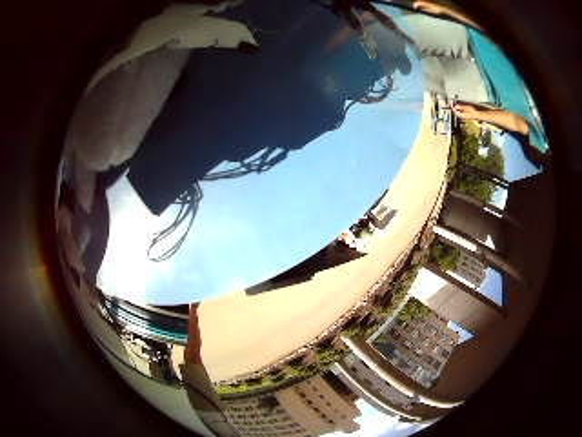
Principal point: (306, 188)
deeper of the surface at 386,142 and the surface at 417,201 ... The surface at 417,201.
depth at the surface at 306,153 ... 4.8 inches.
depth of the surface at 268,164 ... 4.2 inches.
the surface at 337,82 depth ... 4.3 inches.
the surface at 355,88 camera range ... 4.8 inches.
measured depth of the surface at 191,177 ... 3.1 inches.
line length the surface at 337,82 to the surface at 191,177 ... 6.1 inches.
